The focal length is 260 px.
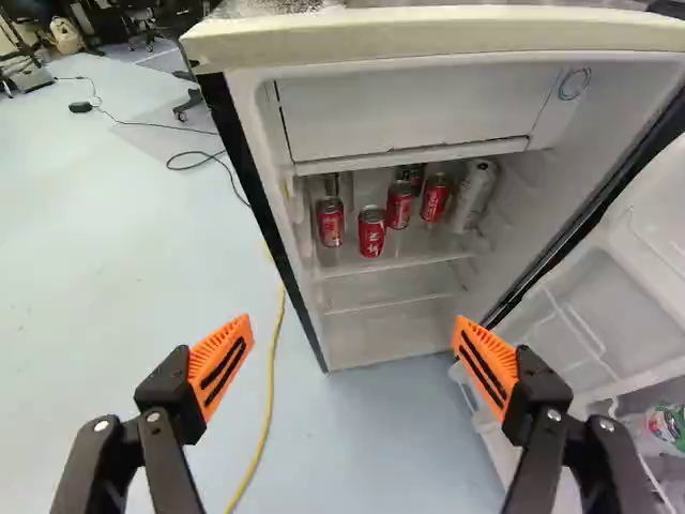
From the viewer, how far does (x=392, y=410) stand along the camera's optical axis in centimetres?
71.3

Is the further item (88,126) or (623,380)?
(88,126)

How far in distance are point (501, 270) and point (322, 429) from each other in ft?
1.991

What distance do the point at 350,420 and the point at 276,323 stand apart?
15.21 inches

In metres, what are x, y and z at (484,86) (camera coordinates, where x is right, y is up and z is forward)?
(0.150, 0.210, 0.289)

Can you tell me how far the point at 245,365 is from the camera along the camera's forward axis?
79.5cm

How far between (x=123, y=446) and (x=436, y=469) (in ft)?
2.444

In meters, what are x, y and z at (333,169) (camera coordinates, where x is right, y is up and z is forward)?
(-0.028, 0.139, 0.356)

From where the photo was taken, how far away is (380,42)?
17.8 centimetres

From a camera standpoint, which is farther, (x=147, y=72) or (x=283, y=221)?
(x=147, y=72)

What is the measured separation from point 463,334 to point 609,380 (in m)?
0.298

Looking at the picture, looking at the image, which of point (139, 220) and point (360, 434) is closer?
point (360, 434)

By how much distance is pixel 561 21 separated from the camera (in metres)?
0.183

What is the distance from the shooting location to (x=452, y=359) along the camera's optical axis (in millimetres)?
801

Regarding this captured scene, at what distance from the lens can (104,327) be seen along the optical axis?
2.901 feet

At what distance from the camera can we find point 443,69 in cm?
26.6

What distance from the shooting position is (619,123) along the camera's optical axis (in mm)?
284
